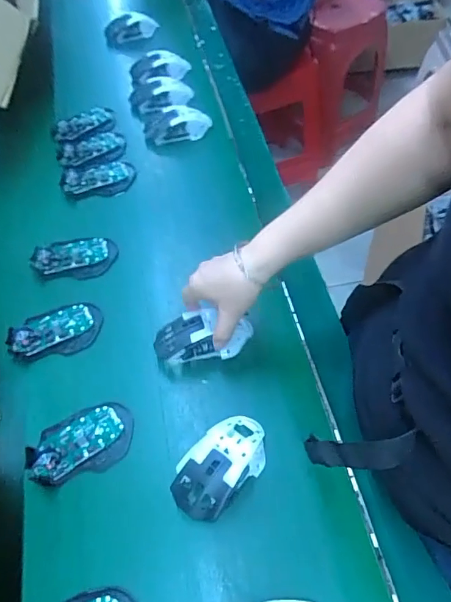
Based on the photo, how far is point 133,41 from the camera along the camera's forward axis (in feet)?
3.432

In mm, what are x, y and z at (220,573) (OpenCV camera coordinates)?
(-5, 256, 423)

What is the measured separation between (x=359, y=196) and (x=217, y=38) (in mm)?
796

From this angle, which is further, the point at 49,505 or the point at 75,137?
the point at 75,137

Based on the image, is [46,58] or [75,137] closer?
[75,137]

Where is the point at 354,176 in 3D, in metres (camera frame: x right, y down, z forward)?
(0.113, -0.107, 0.424)

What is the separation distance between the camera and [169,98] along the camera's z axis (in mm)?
866

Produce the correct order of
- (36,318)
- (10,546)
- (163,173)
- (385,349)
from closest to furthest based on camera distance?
(385,349), (10,546), (36,318), (163,173)

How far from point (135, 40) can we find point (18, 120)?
0.336 metres

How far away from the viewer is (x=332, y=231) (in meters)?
0.446

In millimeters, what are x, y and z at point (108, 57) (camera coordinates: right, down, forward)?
(-252, -518, 1057)

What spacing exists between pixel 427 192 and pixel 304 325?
0.758 feet

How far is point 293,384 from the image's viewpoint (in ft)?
1.784

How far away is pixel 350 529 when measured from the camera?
1.459 ft

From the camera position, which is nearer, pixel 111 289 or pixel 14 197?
pixel 111 289

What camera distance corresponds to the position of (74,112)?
0.867 m

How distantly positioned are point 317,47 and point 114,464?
150.0cm

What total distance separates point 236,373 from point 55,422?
0.214m

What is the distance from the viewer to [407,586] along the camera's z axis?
415 millimetres

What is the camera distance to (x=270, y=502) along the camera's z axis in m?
0.462

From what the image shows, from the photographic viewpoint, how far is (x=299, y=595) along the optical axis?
0.409m

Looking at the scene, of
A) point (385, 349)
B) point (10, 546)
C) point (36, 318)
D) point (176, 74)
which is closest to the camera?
point (385, 349)

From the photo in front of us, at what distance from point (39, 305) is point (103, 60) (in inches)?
26.35
